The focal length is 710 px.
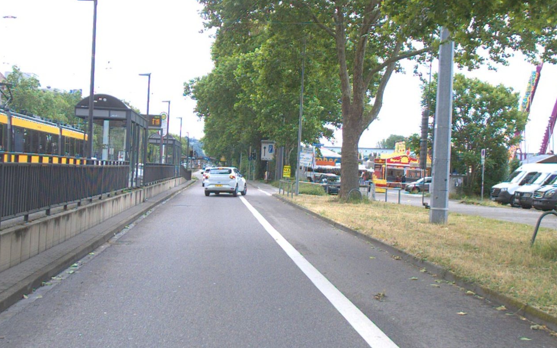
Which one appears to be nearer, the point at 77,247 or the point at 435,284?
the point at 435,284

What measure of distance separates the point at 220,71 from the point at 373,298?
211 ft

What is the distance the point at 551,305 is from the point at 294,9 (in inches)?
1041

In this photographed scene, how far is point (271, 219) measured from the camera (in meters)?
21.3

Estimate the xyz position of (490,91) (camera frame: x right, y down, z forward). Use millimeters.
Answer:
(15629, -5785, 53664)

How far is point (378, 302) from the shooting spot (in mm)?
8366

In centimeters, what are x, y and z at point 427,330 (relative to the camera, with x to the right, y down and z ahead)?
(143, 143, 699)

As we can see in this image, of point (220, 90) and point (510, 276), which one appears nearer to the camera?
point (510, 276)

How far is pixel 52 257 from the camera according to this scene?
10.3 m

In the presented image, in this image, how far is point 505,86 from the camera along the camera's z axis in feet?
180

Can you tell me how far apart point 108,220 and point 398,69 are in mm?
26049

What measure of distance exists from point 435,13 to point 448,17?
1.12 meters

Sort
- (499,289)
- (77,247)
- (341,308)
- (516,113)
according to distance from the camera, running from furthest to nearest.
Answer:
(516,113) → (77,247) → (499,289) → (341,308)

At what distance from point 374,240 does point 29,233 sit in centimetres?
765

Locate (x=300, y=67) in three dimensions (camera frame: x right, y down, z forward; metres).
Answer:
(1.29, -5.93, 41.61)

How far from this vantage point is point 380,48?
3629cm

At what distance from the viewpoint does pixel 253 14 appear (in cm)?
3240

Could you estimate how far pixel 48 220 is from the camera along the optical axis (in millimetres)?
11085

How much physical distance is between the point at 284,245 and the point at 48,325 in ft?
26.3

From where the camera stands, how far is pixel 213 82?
71.4 metres

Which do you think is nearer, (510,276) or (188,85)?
(510,276)

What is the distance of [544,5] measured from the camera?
57.9ft

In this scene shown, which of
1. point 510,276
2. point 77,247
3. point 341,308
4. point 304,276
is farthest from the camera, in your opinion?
point 77,247
